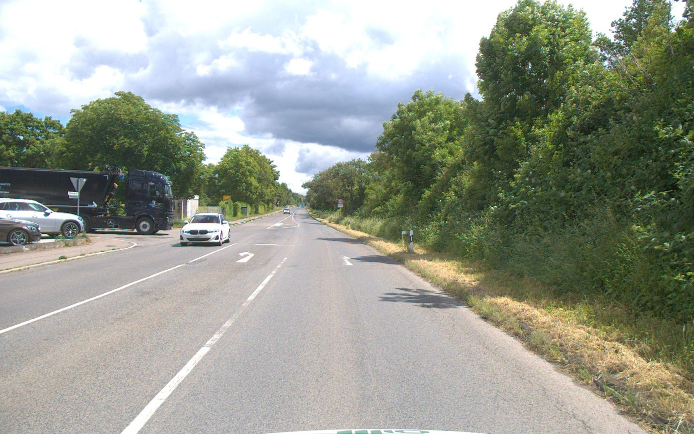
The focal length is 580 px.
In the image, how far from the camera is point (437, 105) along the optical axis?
35.3 metres

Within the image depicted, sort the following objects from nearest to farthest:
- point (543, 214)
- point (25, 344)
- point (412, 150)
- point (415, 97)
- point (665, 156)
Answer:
1. point (25, 344)
2. point (665, 156)
3. point (543, 214)
4. point (412, 150)
5. point (415, 97)

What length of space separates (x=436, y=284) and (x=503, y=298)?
12.5ft

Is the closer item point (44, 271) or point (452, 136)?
point (44, 271)

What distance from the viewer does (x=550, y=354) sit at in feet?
21.4

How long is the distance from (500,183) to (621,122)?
6.73 m

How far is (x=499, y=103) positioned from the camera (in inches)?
837

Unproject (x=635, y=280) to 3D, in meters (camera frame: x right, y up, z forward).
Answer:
(4.08, -0.92, 8.42)

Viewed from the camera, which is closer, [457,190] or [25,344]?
[25,344]

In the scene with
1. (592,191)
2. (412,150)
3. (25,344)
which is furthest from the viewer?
(412,150)

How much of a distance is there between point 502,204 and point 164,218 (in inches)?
911

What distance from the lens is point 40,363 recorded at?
577 centimetres

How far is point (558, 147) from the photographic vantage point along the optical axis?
15095 millimetres

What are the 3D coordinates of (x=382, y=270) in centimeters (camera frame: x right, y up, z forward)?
(85, -152, 1634)

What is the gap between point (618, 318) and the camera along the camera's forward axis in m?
7.30

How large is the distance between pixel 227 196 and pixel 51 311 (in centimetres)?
6904

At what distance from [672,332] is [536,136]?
13.3m

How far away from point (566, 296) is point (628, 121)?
4094mm

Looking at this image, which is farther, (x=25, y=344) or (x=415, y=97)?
(x=415, y=97)

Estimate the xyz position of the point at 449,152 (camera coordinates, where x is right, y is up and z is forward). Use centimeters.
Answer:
(577, 350, 3496)

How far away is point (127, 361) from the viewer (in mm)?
5850

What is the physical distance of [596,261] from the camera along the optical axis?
975 cm

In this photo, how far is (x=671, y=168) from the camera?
9803 millimetres
